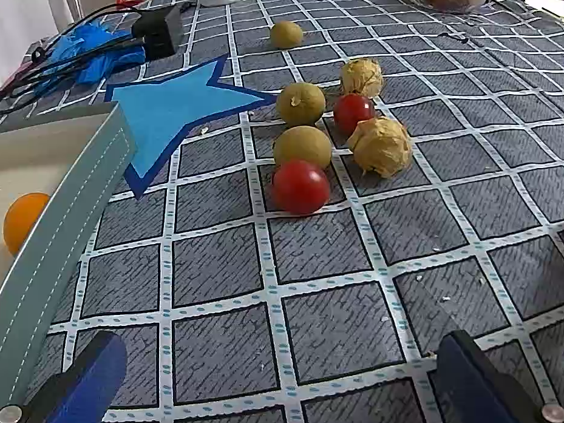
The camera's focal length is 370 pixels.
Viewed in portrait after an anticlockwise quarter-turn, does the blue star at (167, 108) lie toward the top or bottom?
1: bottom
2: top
1

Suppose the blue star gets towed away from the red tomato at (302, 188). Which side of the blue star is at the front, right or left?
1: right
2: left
2

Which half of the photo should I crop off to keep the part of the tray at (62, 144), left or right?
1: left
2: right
2

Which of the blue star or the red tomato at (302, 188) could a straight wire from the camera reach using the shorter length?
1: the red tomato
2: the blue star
1

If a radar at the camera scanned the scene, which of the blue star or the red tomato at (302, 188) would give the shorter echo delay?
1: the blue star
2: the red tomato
2

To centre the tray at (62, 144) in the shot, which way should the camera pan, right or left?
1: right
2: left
2

